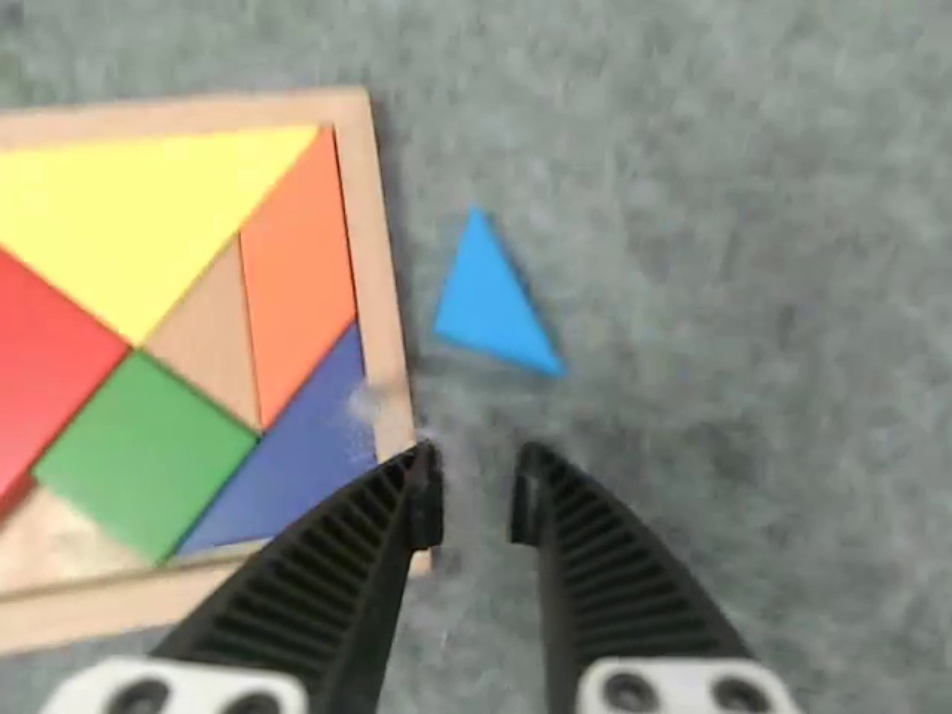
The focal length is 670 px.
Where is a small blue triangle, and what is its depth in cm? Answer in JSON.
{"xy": [487, 316], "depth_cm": 16.9}
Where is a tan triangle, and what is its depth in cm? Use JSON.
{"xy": [203, 338], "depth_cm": 16.2}
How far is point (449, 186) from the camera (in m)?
0.183
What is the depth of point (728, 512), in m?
0.180
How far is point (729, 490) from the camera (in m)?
0.181
